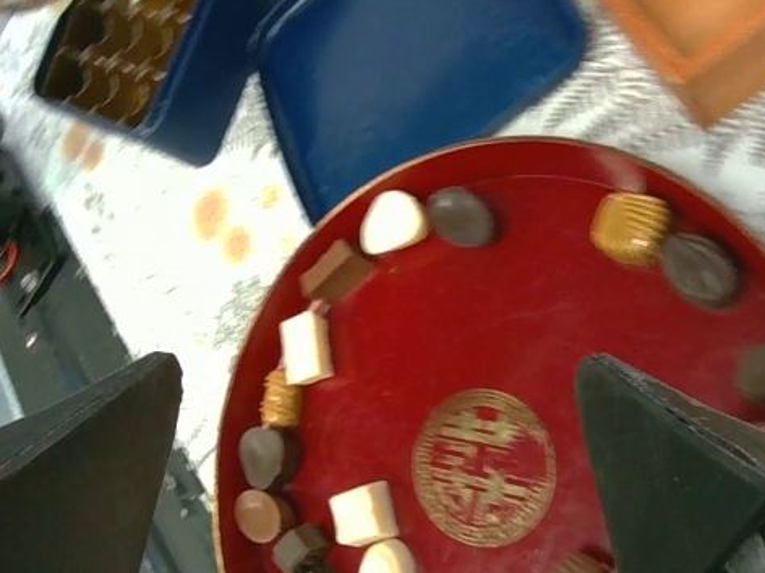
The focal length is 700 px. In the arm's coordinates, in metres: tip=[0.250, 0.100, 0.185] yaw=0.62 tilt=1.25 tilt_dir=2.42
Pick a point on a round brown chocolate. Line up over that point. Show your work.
Round brown chocolate: pixel (700, 272)
Where the gripper would land: (623, 436)
Error right in the picture: about 0.041 m
Error up in the picture: about 0.059 m
Picture right, in the arm's axes = (cos(yaw), sin(yaw)) = (cos(0.62), sin(0.62)) = (0.814, 0.581)
Picture up, in the arm's axes = (-sin(yaw), cos(yaw)) = (-0.581, 0.814)
Move = error right * picture right + error up * picture up = 0.041 * (0.814, 0.581) + 0.059 * (-0.581, 0.814) = (-0.001, 0.072) m
New position = tip + move = (0.250, 0.100) + (-0.001, 0.072) = (0.249, 0.172) m
Length of the move = sqrt((-0.001)^2 + 0.072^2) = 0.072 m
Lined up already (within 0.02 m)? 0.072 >= 0.02, so no
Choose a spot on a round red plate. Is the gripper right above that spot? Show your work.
Round red plate: pixel (467, 329)
Where the gripper would land: (623, 436)
Error right in the picture: about -0.069 m
Error up in the picture: about 0.055 m
Picture right, in the arm's axes = (cos(yaw), sin(yaw)) = (cos(0.62), sin(0.62)) = (0.814, 0.581)
Picture up, in the arm's axes = (-sin(yaw), cos(yaw)) = (-0.581, 0.814)
Move = error right * picture right + error up * picture up = -0.069 * (0.814, 0.581) + 0.055 * (-0.581, 0.814) = (-0.088, 0.005) m
New position = tip + move = (0.250, 0.100) + (-0.088, 0.005) = (0.162, 0.105) m
Length of the move = sqrt((-0.088)^2 + 0.005^2) = 0.088 m
Lined up (within 0.02 m)? 0.088 >= 0.02, so no
